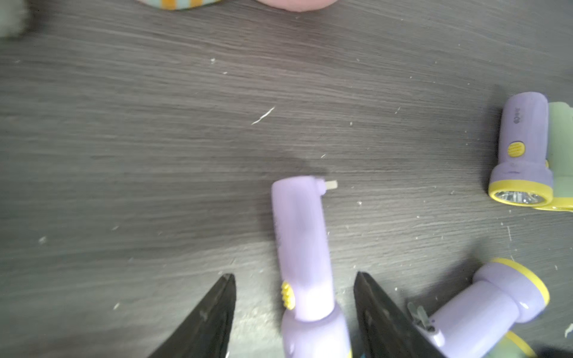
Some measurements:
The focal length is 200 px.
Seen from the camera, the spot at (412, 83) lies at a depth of 21.7 centimetres.
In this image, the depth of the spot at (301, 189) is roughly 13.4 centimetres.
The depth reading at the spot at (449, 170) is 21.9 centimetres.
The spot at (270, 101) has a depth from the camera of 17.0 centimetres.
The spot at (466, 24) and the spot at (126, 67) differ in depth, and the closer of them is the spot at (126, 67).
